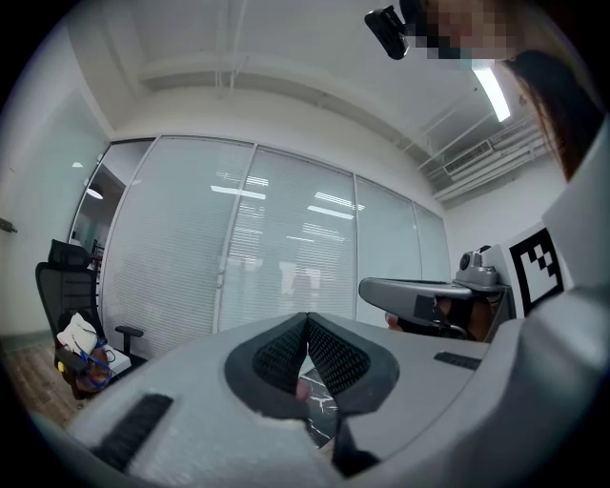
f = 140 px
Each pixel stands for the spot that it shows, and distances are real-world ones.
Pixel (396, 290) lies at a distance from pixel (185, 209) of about 1297 millimeters.
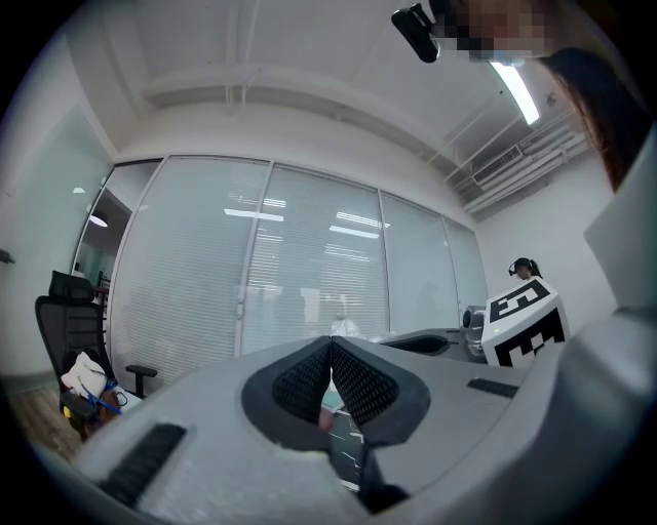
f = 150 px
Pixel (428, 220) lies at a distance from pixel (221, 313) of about 2192 millimeters.
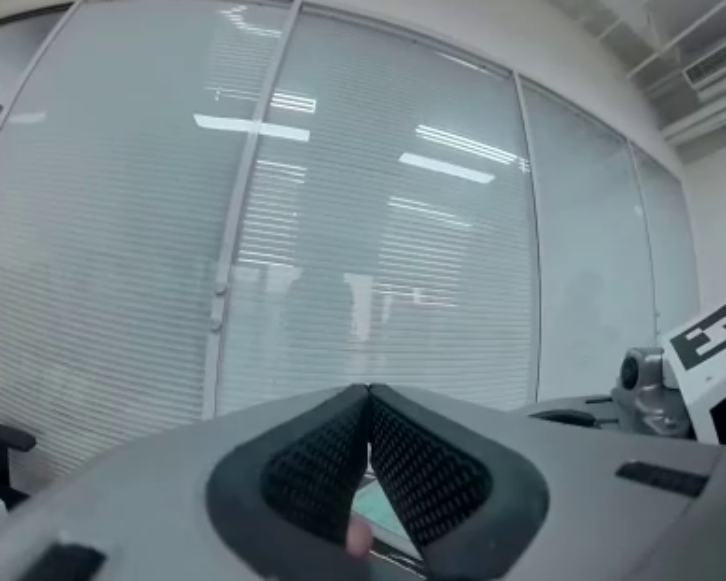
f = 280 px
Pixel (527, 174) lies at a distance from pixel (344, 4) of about 1069 millimeters.
